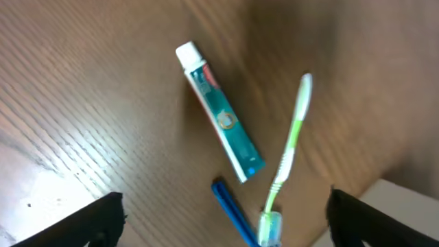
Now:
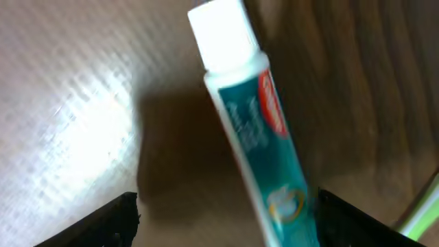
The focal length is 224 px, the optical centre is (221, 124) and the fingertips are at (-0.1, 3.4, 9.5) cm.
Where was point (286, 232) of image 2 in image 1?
[229, 135]
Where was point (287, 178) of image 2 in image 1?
[223, 106]
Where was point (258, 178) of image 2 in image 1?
[210, 106]
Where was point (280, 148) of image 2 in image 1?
[216, 92]
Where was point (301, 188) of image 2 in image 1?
[231, 113]
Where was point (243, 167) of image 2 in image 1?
[203, 102]
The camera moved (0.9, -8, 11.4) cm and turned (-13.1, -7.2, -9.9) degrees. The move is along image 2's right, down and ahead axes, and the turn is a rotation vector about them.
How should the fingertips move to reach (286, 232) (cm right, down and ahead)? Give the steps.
In image 1: (229, 135)
Lens distortion: small
Corrected for the turn = (229, 135) rotated by (13.1, 7.2, 9.9) degrees = (260, 87)
Parallax in y = 87 - 232 = -145 px
Pixels from centre = 87 - 124 = -37 px
Depth = (focal length * move down - pixels from centre * move ahead) / parallax = (224 * (-8) - (-37) * 11.4) / (-145) = (-1792 - (-421.8)) / (-145) = -1370.2 / (-145) = 9.4 cm
Right of the camera = (x - centre x) * depth / focal length = (286 - 221) * 9.4 / 224 = 2.7 cm
Down from the camera = (y - centre y) * depth / focal length = (232 - 124) * 9.4 / 224 = 4.5 cm
Offset = (right, down, depth) - fingertips = (2.7, 4.5, 9.4) - (-0.1, 3.4, 9.5) = (2.8, 1.1, -0.1) cm
Is that point where the fingertips would close? maybe
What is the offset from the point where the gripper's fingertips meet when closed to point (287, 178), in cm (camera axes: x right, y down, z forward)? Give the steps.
In image 1: (223, 106)
Lens distortion: small
Corrected for the turn = (223, 106) rotated by (13.1, 7.2, 9.9) degrees = (260, 55)
Parallax in y = 55 - 178 = -123 px
Pixels from centre = 55 - 124 = -69 px
Depth = (focal length * move down - pixels from centre * move ahead) / parallax = (224 * (-8) - (-69) * 11.4) / (-123) = (-1792 - (-786.6)) / (-123) = -1005.4 / (-123) = 8.2 cm
Right of the camera = (x - centre x) * depth / focal length = (287 - 221) * 8.2 / 224 = 2.4 cm
Down from the camera = (y - centre y) * depth / focal length = (178 - 124) * 8.2 / 224 = 2.0 cm
Offset = (right, down, depth) - fingertips = (2.4, 2.0, 8.2) - (-0.1, 3.4, 9.5) = (2.5, -1.4, -1.3) cm
Is that point where the fingertips would close? no
